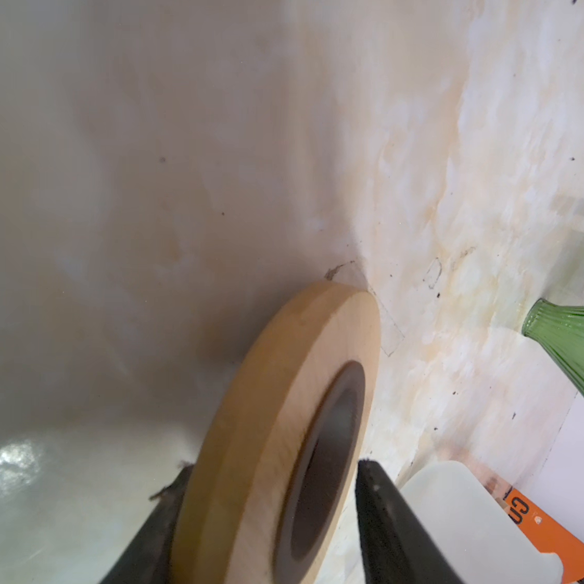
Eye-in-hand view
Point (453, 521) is 35mm above the tabletop.
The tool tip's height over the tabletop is 29mm.
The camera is 79mm above the tabletop.
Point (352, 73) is 0mm above the tabletop.
